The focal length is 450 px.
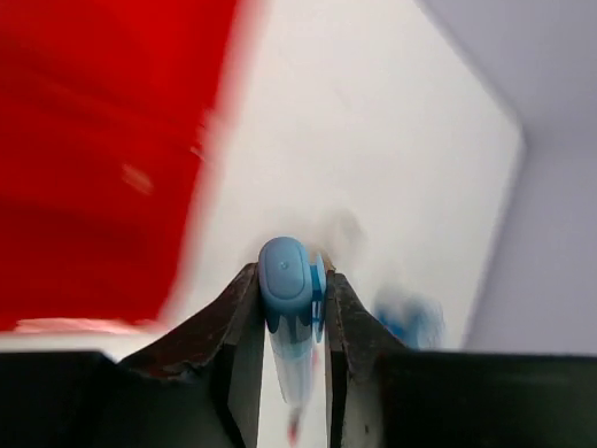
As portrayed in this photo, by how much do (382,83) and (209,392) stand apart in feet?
1.549

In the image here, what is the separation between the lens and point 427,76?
0.554 meters

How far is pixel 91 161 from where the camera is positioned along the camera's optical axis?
0.960 ft

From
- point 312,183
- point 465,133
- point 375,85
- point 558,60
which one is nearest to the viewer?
point 312,183

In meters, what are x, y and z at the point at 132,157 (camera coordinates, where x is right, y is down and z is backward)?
(-0.112, -0.045, -0.308)

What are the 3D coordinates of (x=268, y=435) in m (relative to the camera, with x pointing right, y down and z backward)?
(-0.033, 0.229, -0.485)

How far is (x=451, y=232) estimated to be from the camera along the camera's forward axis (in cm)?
69.8

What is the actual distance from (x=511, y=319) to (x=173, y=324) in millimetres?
684

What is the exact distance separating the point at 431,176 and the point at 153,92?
41.2 cm

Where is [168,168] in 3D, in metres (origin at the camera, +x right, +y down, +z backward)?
(-0.090, -0.039, -0.316)

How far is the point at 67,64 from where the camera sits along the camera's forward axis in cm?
27.1

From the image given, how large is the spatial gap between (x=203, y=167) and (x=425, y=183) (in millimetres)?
351

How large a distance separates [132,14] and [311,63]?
170 mm

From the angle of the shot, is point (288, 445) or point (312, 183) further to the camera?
point (288, 445)

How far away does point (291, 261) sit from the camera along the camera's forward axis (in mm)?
131

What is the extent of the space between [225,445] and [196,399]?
0.026 meters

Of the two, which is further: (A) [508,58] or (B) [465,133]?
(B) [465,133]

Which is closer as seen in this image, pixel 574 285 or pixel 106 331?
pixel 106 331

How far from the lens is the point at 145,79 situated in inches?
12.06

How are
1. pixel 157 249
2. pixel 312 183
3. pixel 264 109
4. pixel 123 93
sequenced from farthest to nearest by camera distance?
1. pixel 312 183
2. pixel 264 109
3. pixel 157 249
4. pixel 123 93

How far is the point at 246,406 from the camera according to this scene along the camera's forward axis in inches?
4.18

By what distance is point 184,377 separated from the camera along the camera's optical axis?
6.0cm

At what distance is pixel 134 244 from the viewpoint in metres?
0.322
